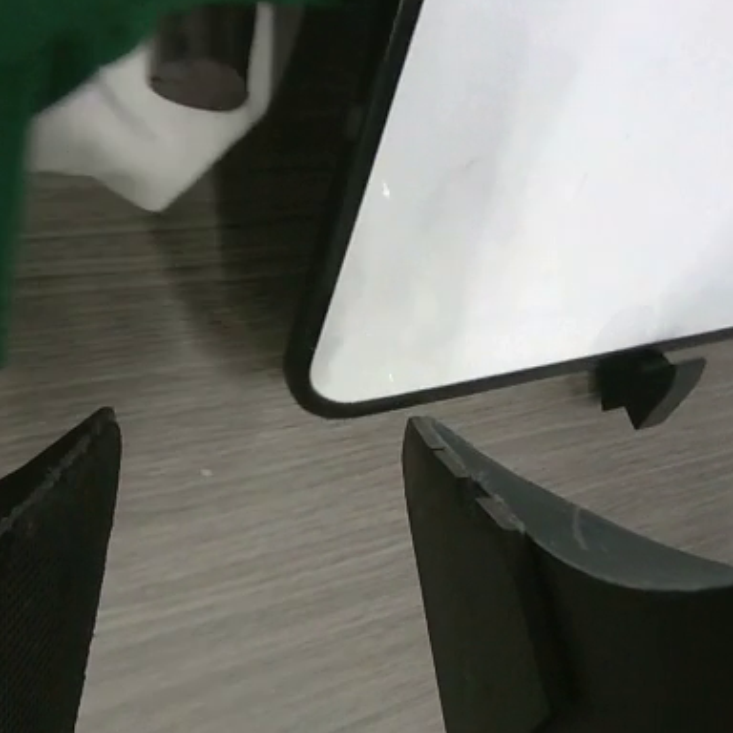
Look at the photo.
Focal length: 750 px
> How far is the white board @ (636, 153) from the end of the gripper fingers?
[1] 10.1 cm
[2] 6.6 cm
1
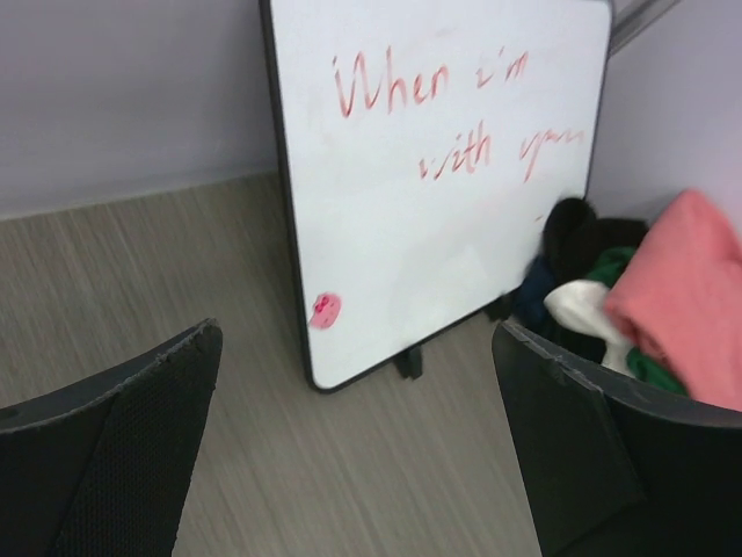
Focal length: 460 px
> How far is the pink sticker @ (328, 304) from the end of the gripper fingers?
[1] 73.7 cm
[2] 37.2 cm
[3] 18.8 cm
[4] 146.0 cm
3
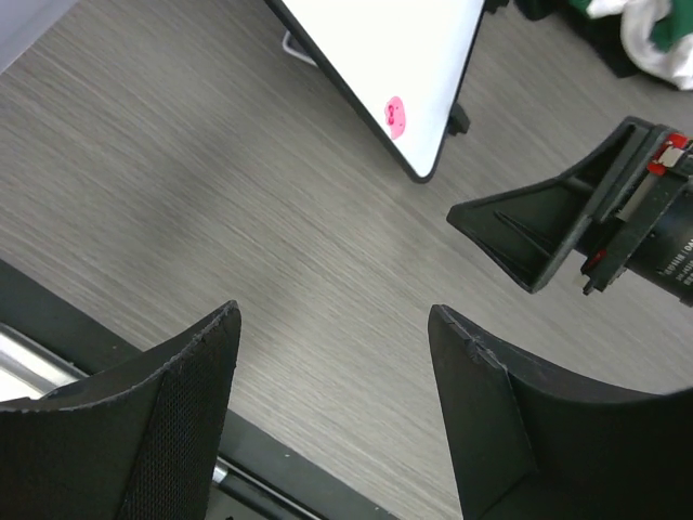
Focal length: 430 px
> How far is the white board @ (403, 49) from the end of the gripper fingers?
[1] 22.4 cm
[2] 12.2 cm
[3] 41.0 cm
1
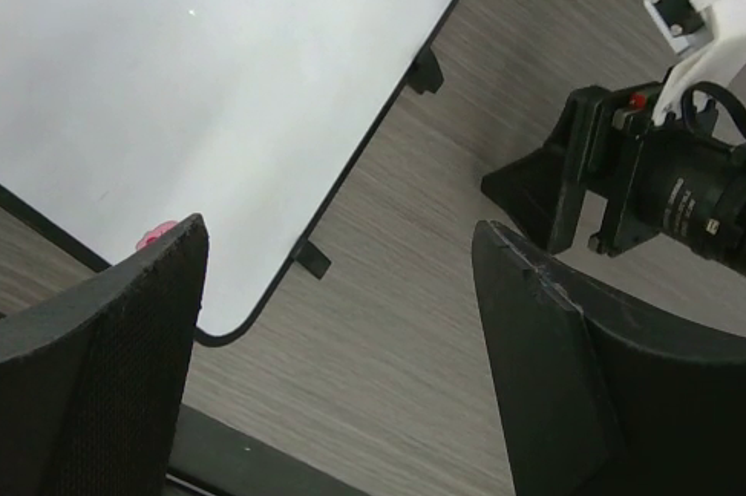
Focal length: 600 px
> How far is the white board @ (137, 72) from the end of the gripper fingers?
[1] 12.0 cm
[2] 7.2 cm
1
